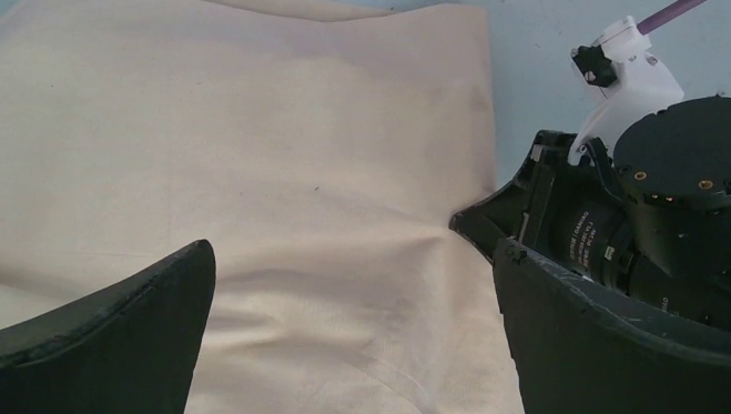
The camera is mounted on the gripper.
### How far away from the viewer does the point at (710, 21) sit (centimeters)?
Roughly 59.9 centimeters.

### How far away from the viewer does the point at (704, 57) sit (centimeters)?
Roughly 58.3 centimeters.

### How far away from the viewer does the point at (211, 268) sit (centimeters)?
Roughly 14.7 centimeters.

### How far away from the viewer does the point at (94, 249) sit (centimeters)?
Roughly 36.2 centimeters.

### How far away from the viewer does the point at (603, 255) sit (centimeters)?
Roughly 25.3 centimeters.

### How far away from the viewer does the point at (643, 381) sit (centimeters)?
Roughly 7.3 centimeters.

